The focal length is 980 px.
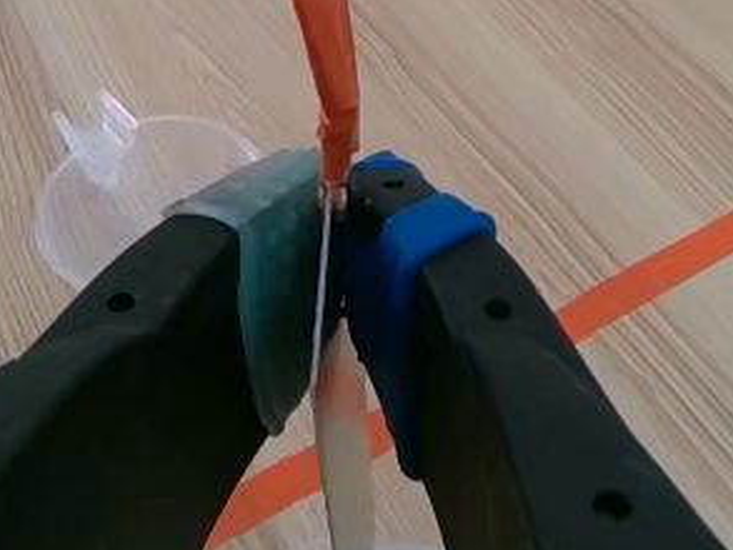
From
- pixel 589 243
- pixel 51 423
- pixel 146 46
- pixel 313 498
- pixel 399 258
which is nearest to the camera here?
pixel 51 423

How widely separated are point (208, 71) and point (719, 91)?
295 millimetres

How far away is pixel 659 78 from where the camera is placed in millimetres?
540

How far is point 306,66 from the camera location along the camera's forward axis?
57.1 cm

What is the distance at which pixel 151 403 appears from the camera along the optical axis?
8.9cm

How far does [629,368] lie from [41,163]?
331 mm

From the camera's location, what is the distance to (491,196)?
50.4 centimetres

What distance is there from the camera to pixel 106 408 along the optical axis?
0.268ft

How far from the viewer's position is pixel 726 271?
1.529ft

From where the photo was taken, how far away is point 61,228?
41.9 centimetres

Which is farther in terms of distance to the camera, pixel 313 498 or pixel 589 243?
pixel 589 243

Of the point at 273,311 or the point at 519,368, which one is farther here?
the point at 273,311

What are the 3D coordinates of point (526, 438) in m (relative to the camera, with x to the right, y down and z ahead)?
(0.012, 0.012, 0.073)

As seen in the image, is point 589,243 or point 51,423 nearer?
point 51,423

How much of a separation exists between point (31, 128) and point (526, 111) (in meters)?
0.280

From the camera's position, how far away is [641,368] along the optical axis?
1.451 ft

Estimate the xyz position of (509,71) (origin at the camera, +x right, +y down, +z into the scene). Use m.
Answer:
(0.082, -0.118, 0.555)

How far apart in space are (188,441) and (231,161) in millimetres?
346

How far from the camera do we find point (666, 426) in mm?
426

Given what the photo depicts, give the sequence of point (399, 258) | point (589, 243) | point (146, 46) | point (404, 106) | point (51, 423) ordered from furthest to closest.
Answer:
point (146, 46) > point (404, 106) > point (589, 243) > point (399, 258) > point (51, 423)

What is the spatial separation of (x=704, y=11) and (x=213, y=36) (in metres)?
0.299

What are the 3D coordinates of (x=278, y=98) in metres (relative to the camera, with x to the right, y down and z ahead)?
(-0.050, -0.101, 0.557)

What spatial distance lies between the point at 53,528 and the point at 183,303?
0.023 metres
